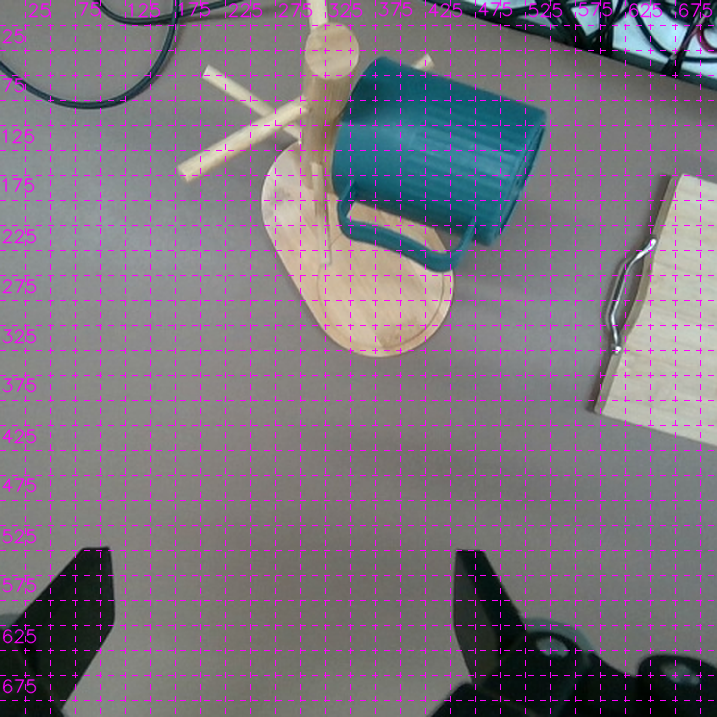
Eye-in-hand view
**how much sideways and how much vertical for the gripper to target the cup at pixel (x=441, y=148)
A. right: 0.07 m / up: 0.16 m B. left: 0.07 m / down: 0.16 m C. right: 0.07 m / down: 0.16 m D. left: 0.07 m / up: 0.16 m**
A. right: 0.07 m / up: 0.16 m

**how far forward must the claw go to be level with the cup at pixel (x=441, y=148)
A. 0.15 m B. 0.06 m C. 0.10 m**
A. 0.15 m

